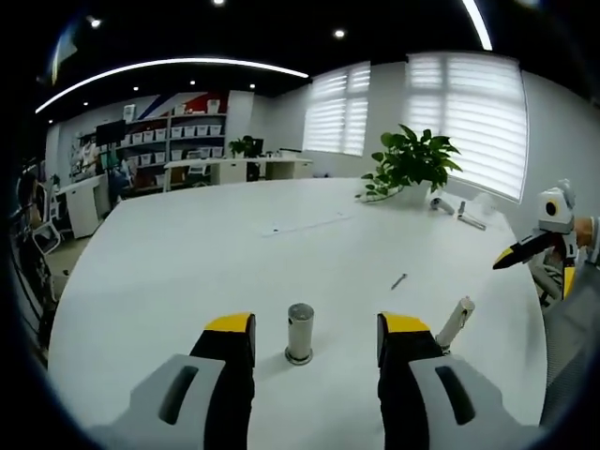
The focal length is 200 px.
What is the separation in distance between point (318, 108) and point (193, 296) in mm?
4270

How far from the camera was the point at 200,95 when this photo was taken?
361.5 cm

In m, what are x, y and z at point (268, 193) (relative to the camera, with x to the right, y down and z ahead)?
(-0.174, -0.138, 0.749)

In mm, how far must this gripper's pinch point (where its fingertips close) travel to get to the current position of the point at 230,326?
56

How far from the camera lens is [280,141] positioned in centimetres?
481.2

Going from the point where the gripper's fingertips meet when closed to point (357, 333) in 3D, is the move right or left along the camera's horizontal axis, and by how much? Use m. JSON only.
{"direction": "right", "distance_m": 0.045}

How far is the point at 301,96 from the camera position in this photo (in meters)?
3.956

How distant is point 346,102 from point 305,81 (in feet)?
5.134

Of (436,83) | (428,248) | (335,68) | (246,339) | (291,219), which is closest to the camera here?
(246,339)

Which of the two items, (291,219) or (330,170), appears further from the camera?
(330,170)

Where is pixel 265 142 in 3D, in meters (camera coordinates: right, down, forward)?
(-1.375, -2.479, 5.230)

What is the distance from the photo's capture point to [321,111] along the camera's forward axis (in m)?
3.557

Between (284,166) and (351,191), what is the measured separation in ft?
8.854

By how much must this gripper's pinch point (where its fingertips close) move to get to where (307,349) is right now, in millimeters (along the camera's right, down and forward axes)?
(-9, 49, 40)

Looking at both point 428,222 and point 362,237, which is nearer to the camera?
point 362,237

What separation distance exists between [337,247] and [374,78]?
130.81 inches

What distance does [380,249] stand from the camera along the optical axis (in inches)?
15.31

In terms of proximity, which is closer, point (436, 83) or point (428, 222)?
point (428, 222)

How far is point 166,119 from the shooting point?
3.177 meters

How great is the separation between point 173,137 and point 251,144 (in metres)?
2.278

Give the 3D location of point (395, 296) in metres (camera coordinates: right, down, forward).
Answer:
(0.115, 0.096, 0.255)

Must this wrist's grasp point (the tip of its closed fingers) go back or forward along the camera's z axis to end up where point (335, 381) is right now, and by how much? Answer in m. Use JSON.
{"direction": "forward", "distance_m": 0.023}

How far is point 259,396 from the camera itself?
117 millimetres

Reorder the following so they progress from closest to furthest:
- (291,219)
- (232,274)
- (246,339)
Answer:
(246,339), (232,274), (291,219)

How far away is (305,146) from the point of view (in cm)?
409.5

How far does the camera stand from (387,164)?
76.9cm

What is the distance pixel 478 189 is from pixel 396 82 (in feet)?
6.283
